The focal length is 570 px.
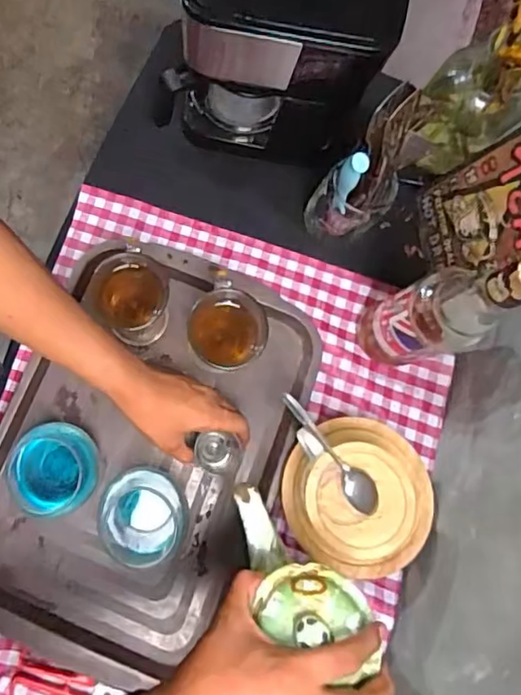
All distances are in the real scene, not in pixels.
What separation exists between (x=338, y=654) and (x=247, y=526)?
11.9 cm

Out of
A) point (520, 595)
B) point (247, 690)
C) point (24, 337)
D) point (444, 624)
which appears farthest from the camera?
point (444, 624)

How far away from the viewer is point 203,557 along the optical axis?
0.660 m

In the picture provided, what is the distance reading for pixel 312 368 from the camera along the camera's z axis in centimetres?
68.5

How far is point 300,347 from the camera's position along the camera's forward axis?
27.16 inches

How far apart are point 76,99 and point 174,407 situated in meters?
1.234

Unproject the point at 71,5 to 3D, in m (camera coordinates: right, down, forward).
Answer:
(-0.545, -0.988, 1.454)

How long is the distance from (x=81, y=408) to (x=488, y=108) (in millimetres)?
550

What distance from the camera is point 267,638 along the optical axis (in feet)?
1.460

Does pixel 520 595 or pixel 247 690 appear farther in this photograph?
pixel 520 595

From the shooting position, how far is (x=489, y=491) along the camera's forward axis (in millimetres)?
592

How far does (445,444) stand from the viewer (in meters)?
0.693

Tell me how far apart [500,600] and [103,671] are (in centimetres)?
38.2

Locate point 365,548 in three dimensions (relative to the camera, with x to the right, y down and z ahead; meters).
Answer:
(0.089, 0.175, 0.577)

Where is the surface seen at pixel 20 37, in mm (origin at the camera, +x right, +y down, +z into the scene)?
(-686, -887, 1438)

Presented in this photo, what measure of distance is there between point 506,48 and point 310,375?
1.294 ft

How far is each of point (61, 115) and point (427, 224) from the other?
1139mm

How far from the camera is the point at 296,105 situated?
678mm

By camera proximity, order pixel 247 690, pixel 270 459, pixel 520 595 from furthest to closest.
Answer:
pixel 270 459, pixel 520 595, pixel 247 690

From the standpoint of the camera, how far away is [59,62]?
1453 mm

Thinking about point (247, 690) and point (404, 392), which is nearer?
point (247, 690)

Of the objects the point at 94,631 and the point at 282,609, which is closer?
the point at 282,609

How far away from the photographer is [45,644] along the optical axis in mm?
607
